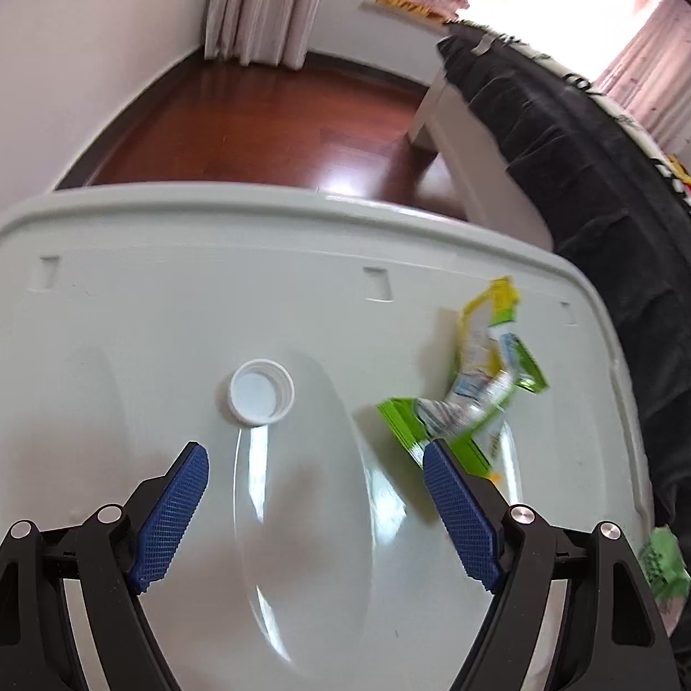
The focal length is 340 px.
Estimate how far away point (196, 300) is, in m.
0.19
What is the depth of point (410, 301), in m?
0.23
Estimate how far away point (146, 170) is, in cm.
71.1
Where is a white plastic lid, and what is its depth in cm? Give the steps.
Pixel: (260, 386)
Opposite edges: (228, 392), (294, 392)
Size in pixels = 294 - 228 = 66 px
True size ≈ 3.5 cm
Depth = focal length · true size / size in pixels = 340 · 3.5 / 66 = 18.0 cm
